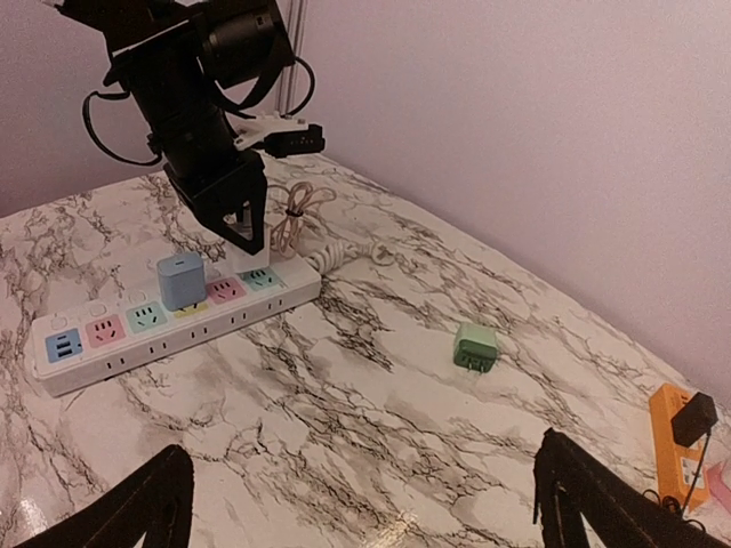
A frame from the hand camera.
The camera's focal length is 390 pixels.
Q: Would you say the orange block at (676, 459) is less than 700 millimeters from the gripper's fingertips?
Options: No | Yes
A: Yes
Q: Would moving the gripper 470 millimeters in its pointing direction leave it still before the small blue-grey block at (181, 274)?
Options: Yes | No
A: No
Q: The power strip at (95, 341) — how far ahead of the fingertips along the approach axis?
Options: 335 millimeters | 171 millimeters
A: 171 millimeters
Q: How far does the power strip at (95, 341) sit to either side of the jaws?
Options: left 227 millimeters | right 227 millimeters
A: left 227 millimeters
